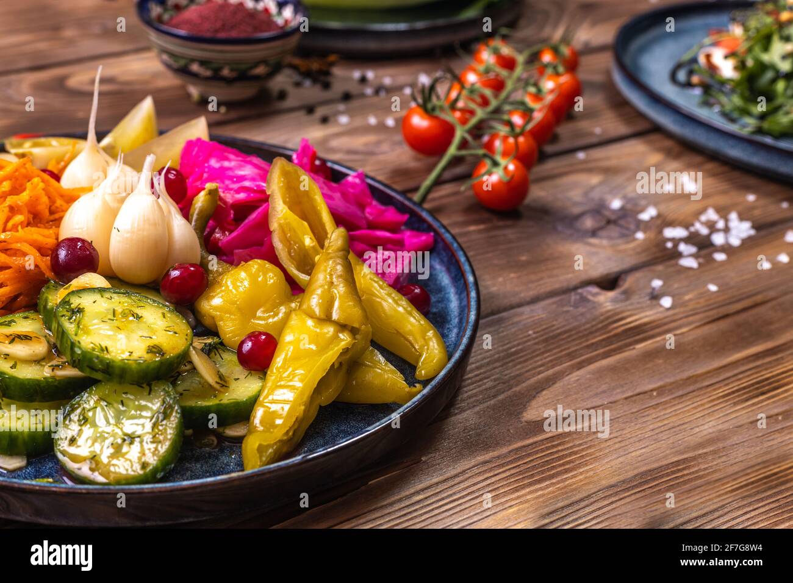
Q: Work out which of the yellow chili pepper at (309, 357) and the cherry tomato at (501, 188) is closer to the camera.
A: the yellow chili pepper
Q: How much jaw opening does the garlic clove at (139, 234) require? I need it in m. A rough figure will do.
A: approximately 0.02 m
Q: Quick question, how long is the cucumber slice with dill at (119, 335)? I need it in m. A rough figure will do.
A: approximately 0.04 m
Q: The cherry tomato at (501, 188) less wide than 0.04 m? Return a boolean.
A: true
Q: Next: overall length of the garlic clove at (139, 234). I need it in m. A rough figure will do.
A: approximately 0.04 m
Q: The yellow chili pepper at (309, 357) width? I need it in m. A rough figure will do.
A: approximately 0.02 m
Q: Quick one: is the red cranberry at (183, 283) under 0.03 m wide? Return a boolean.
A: true
